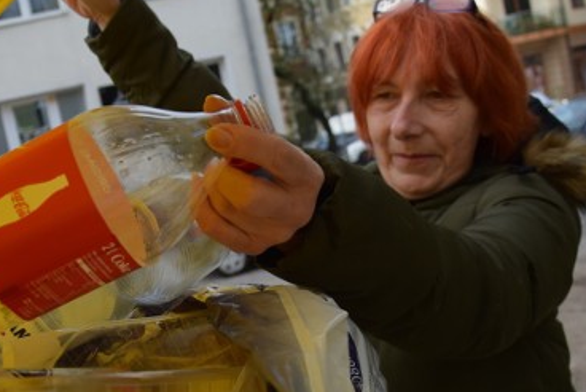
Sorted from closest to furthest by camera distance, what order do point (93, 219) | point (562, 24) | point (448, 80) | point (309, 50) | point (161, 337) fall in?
point (93, 219) < point (161, 337) < point (448, 80) < point (309, 50) < point (562, 24)

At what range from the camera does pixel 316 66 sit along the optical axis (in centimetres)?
2385

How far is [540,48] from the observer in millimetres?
37498

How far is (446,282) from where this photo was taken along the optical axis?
1.12 m

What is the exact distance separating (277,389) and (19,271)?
0.30 m

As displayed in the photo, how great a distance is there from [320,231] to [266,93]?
1643 cm

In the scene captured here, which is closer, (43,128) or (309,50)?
(43,128)

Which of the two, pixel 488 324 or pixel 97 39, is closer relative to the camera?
pixel 488 324

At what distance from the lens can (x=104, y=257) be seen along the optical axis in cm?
84

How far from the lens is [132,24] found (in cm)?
187

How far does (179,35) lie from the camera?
55.6 ft

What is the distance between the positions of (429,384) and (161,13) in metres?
16.3

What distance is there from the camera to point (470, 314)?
1171mm

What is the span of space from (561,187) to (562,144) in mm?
131

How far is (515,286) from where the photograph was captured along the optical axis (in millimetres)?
1264

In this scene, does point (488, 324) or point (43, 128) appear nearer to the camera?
point (488, 324)

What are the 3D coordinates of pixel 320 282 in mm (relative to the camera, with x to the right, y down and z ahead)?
(34, 108, 1030)

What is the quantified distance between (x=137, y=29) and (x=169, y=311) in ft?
3.22

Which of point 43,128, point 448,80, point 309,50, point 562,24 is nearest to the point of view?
point 448,80

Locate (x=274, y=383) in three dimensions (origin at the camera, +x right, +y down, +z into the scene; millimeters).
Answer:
(-19, 199, 870)

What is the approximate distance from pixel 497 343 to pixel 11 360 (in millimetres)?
710

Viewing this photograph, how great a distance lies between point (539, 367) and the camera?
5.16 ft

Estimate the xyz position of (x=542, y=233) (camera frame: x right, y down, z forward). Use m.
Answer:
(0.42, 0.06, 1.43)
